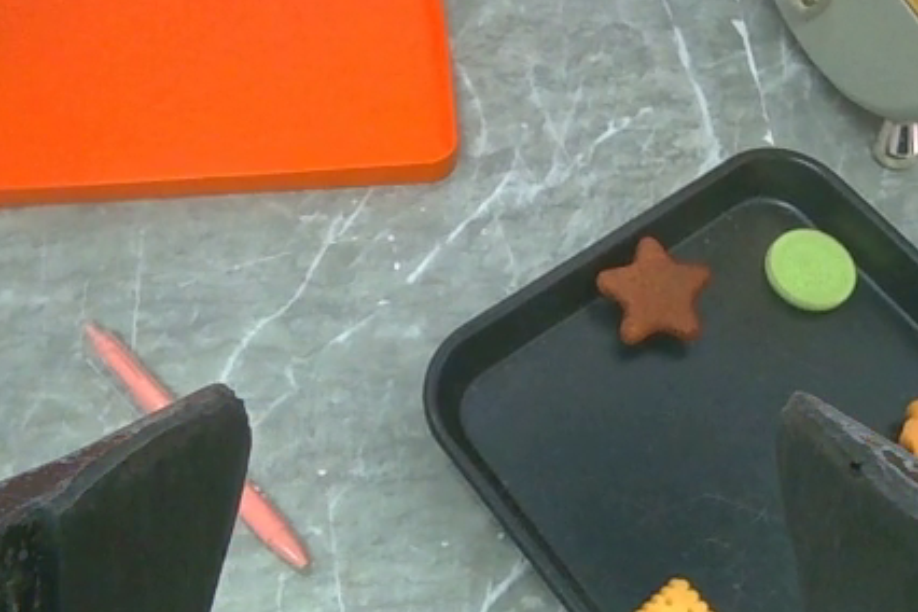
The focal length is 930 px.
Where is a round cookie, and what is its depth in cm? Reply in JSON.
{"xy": [811, 268], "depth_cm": 45.3}
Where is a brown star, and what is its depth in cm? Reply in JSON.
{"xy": [658, 283], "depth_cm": 42.7}
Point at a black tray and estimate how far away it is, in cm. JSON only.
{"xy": [606, 440], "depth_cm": 40.7}
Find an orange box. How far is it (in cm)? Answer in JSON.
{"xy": [67, 50], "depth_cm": 48.2}
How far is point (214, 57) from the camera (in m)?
0.490
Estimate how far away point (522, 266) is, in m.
0.447
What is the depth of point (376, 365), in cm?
41.3
